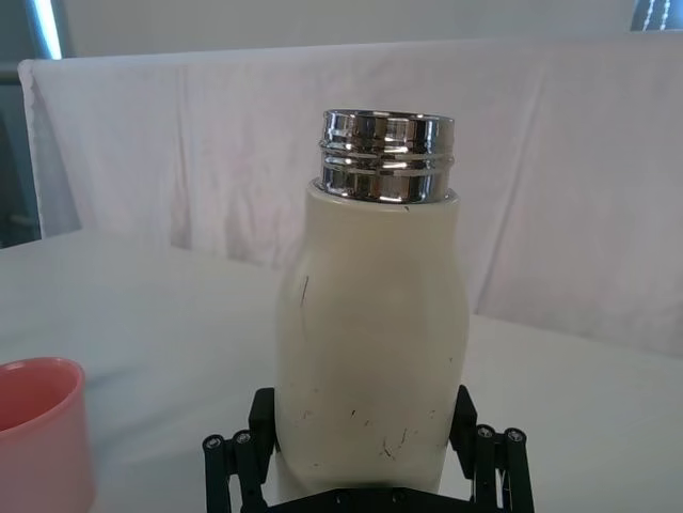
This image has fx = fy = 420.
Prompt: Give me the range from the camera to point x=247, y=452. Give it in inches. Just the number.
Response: 5.7

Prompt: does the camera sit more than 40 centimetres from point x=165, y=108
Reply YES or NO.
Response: YES.

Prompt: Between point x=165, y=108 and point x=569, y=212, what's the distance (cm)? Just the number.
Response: 63.5

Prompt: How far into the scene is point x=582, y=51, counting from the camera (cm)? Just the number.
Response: 42.7

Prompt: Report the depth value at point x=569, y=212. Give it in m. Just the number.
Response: 0.471

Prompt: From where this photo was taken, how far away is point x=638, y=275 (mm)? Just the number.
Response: 461

